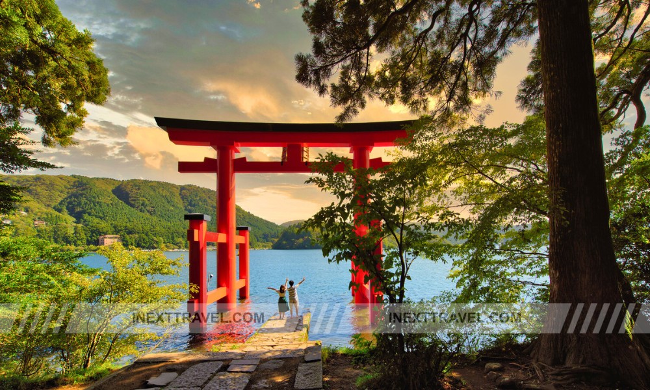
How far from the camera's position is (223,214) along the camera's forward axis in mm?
8617

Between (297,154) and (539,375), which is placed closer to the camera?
(539,375)

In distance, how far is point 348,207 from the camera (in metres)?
2.35

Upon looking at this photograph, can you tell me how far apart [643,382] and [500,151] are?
2.37 metres

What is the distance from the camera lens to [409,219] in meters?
2.91

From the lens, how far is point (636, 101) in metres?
4.98

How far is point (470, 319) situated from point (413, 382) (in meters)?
1.62

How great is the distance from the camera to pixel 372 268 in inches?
94.7

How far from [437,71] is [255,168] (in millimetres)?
5605

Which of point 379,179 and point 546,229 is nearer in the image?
point 379,179

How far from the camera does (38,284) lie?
4156 mm

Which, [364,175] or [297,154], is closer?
[364,175]

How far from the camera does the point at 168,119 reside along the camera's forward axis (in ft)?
26.0

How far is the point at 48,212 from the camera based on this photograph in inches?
1238

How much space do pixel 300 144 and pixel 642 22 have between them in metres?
7.13

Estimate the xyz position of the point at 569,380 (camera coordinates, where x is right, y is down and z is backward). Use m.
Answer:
(1.99, 1.51, -2.50)

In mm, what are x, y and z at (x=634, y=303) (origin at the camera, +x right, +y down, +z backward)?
(2958, 1040, -2939)

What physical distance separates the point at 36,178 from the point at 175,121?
47.3 meters

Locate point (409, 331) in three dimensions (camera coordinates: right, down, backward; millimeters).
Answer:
(663, 1064, -2404)

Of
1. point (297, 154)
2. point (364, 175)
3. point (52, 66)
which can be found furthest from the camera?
point (297, 154)

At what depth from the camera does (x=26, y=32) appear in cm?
364

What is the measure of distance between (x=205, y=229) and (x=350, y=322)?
426cm

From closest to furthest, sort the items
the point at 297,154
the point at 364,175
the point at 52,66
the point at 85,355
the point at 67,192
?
the point at 364,175, the point at 85,355, the point at 52,66, the point at 297,154, the point at 67,192
